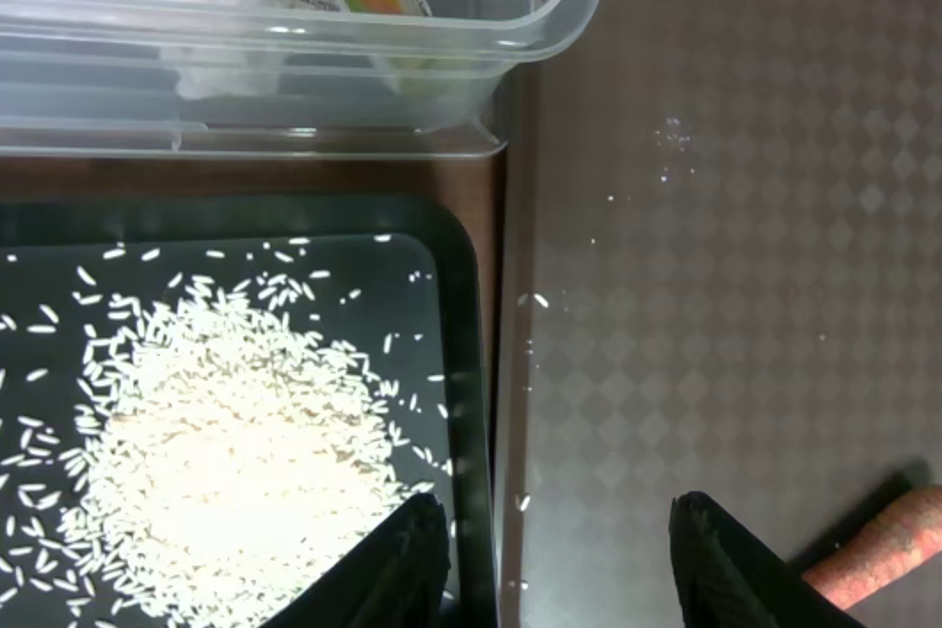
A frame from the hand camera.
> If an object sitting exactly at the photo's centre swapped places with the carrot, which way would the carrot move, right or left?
Left
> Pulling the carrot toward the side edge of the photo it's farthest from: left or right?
Left
